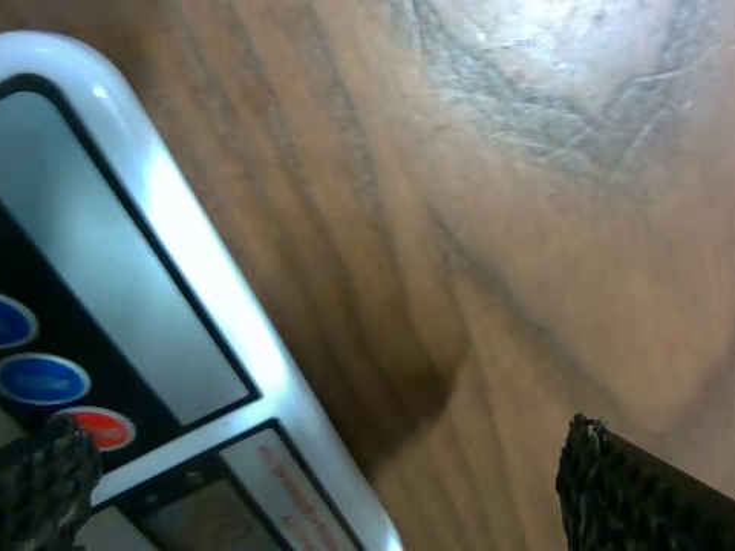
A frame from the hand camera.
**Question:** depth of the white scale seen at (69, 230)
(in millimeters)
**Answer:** 77 millimeters

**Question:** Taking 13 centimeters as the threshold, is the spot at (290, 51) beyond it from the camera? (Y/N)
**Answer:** N

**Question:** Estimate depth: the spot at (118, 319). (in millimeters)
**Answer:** 85 millimeters

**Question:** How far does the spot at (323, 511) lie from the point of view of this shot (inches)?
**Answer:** 4.6 inches

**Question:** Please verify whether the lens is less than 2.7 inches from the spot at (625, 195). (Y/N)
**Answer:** N

